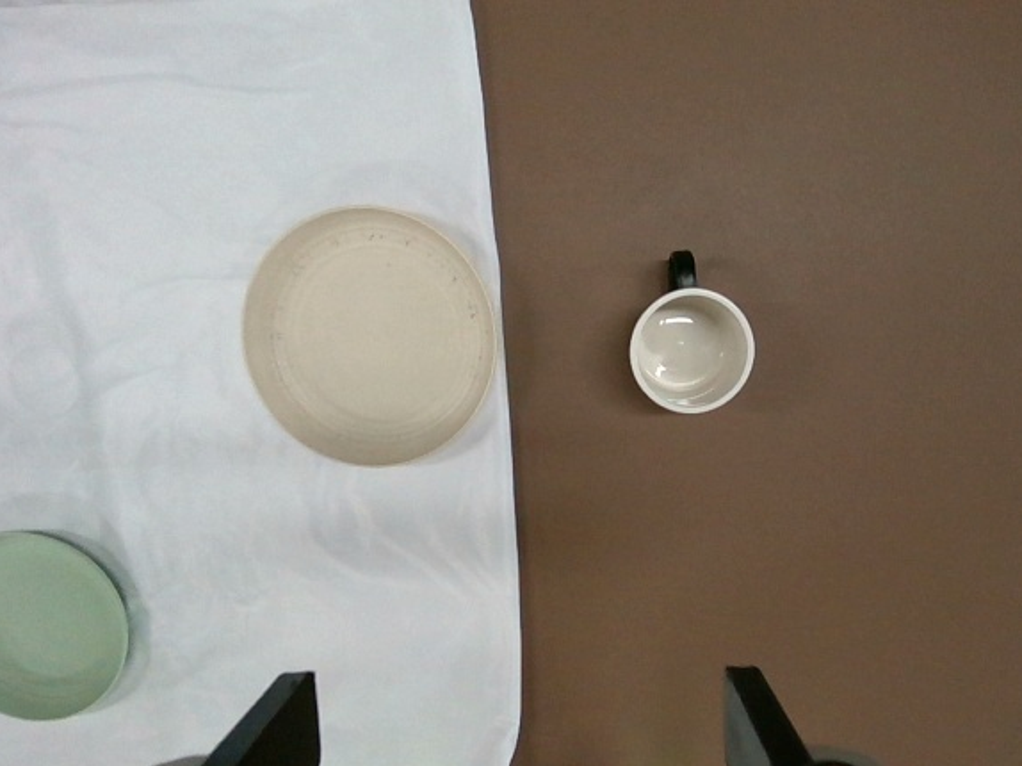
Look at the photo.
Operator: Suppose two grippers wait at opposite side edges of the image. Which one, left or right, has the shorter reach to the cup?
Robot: right
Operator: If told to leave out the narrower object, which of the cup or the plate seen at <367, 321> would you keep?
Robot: the plate
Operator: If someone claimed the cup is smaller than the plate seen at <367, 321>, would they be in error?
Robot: no
